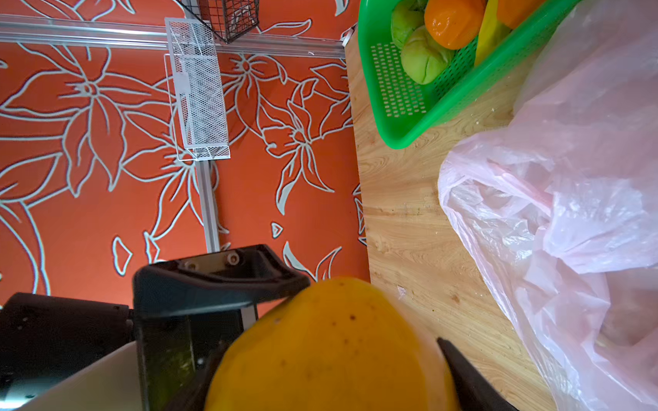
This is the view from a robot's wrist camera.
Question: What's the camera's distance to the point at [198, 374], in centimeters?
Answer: ~8 cm

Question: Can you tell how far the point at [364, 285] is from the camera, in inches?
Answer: ~3 in

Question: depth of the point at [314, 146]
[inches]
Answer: ~30 in

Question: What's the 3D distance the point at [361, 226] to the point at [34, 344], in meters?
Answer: ~0.71 m

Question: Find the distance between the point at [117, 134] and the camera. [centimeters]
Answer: ~63 cm

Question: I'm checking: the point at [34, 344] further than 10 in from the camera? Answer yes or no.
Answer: no

